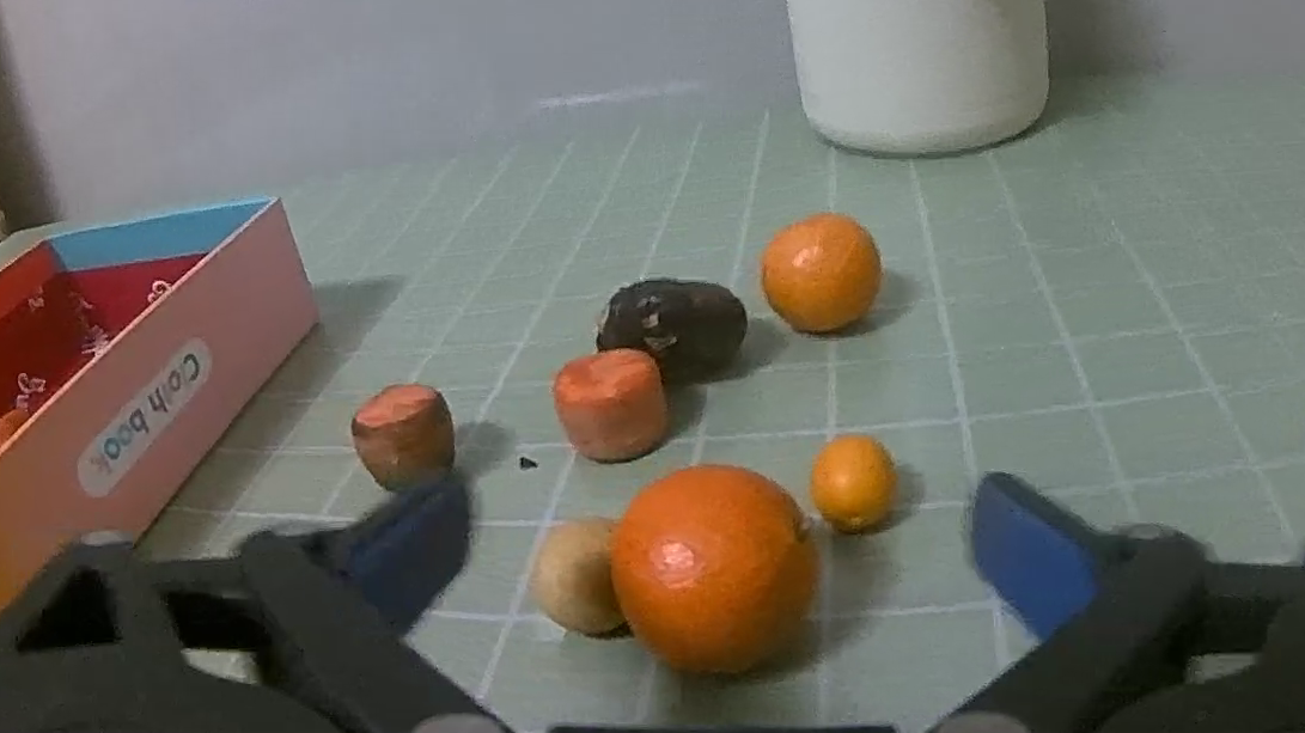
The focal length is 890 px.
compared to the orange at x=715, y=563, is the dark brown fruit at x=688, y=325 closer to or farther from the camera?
farther
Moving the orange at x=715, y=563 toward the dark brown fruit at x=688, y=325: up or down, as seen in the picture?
up
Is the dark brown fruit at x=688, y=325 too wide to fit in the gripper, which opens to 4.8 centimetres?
No
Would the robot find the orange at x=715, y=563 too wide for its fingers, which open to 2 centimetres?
Yes
